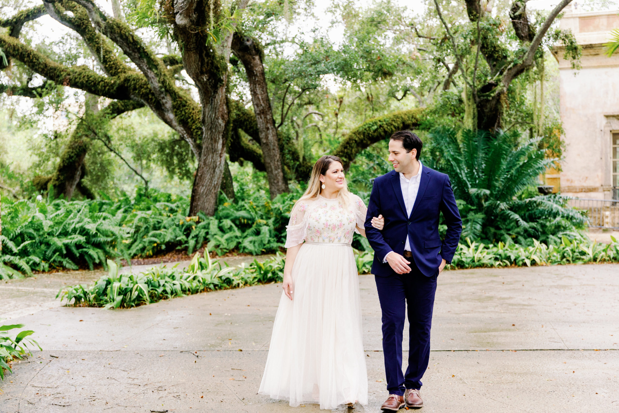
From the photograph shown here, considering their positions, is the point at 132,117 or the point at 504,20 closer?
the point at 504,20

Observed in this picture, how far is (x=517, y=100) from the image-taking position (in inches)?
614

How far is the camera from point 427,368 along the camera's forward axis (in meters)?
4.55

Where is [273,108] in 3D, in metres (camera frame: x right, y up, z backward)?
(-1.17, 3.15, -18.52)

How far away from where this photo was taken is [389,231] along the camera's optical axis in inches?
157

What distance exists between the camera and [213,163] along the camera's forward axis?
1359 centimetres

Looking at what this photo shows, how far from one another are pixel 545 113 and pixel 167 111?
12.5 metres

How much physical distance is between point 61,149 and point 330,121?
1013 cm

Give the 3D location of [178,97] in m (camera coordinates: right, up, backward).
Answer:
(-3.36, 2.79, -14.82)

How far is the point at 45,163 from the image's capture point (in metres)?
20.3

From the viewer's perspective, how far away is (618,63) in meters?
18.5

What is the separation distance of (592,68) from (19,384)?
758 inches

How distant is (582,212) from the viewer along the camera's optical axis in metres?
12.3

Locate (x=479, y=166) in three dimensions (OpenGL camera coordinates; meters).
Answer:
(3.86, 0.92, -13.08)

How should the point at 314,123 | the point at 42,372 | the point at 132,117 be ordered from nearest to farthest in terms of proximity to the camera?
the point at 42,372
the point at 314,123
the point at 132,117

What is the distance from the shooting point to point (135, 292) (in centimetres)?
735

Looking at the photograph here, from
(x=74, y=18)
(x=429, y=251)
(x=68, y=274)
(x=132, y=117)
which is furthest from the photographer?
(x=132, y=117)

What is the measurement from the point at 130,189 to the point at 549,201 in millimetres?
37936

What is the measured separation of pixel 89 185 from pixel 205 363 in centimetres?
1814

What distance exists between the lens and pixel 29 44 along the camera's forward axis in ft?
55.9

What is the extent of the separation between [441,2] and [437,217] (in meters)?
11.8

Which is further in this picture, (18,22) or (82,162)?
(82,162)

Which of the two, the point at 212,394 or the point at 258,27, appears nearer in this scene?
the point at 212,394
